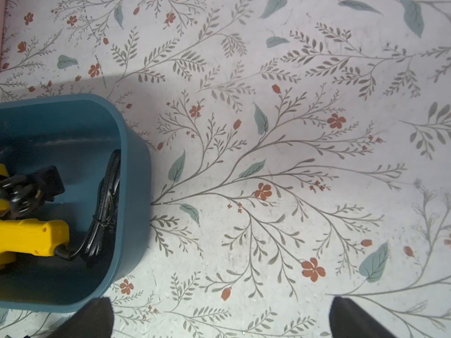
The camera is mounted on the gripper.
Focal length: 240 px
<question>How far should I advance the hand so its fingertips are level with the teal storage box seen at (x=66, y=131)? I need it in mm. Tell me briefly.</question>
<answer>Around 200 millimetres to go.</answer>
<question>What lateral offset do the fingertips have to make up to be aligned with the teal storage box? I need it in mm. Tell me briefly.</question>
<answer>178 millimetres to the left, more or less.</answer>
